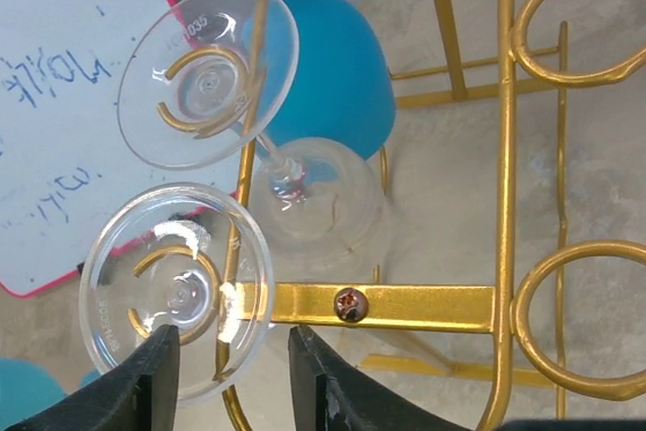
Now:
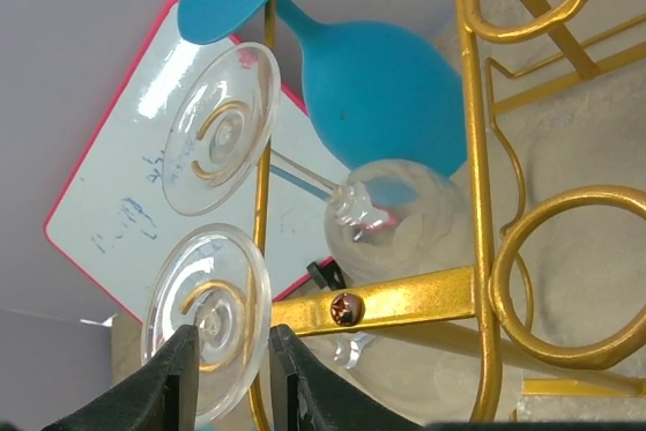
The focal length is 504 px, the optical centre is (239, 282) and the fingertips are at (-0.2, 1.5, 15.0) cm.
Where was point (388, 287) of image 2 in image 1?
[396, 287]
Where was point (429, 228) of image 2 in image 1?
[356, 213]
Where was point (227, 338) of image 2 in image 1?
[200, 313]
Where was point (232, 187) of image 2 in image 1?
[226, 150]
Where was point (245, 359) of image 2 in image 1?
[237, 347]
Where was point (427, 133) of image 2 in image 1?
[358, 121]
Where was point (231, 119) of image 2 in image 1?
[218, 68]
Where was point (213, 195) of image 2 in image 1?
[192, 151]
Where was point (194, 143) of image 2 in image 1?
[157, 79]
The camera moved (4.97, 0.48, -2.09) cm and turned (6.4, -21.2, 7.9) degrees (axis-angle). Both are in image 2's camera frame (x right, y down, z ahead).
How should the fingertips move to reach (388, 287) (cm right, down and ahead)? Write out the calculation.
Match in image 1: (396, 287)
Lens distortion: small
Without the rotation = (396, 287) rotated by (-6.4, 21.2, -7.9) degrees = (645, 310)
Parallax in x = 645 − 388 = 257 px
Pixels from centre = 645 − 239 = 406 px
Depth = (focal length × move right − pixels from centre × move ahead) ÷ parallax = (504 × 4.97 − 406 × (-2.09)) ÷ 257 = (2504.88 − (-848.54)) ÷ 257 = 3353.42 ÷ 257 = 13.0 cm
Right of the camera = (x − centre x) × depth ÷ focal length = (388 − 239) × 13.0 ÷ 504 = 3.8 cm
Down from the camera = (y − centre y) × depth ÷ focal length = (287 − 282) × 13.0 ÷ 504 = 0.1 cm
From the fingertips = (right, down, depth) − fingertips = (3.8, 0.1, 13.0) − (-0.2, 1.5, 15.0) = (4.0, -1.4, -2.0) cm
If I closed now, would that point be between the fingertips? no
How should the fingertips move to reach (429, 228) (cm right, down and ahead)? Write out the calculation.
Match in image 1: (356, 213)
Lens distortion: small
Without the rotation = (356, 213) rotated by (-6.4, 21.2, -7.9) degrees = (570, 231)
Parallax in x = 570 − 429 = 141 px
Pixels from centre = 570 − 239 = 331 px
Depth = (focal length × move right − pixels from centre × move ahead) ÷ parallax = (504 × 4.97 − 331 × (-2.09)) ÷ 141 = (2504.88 − (-691.79)) ÷ 141 = 3196.67 ÷ 141 = 22.7 cm
Right of the camera = (x − centre x) × depth ÷ focal length = (429 − 239) × 22.7 ÷ 504 = 8.6 cm
Down from the camera = (y − centre y) × depth ÷ focal length = (228 − 282) × 22.7 ÷ 504 = -2.4 cm
From the fingertips = (right, down, depth) − fingertips = (8.6, -2.4, 22.7) − (-0.2, 1.5, 15.0) = (8.8, -3.9, 7.7) cm
If I closed now, would that point be between the fingertips? no
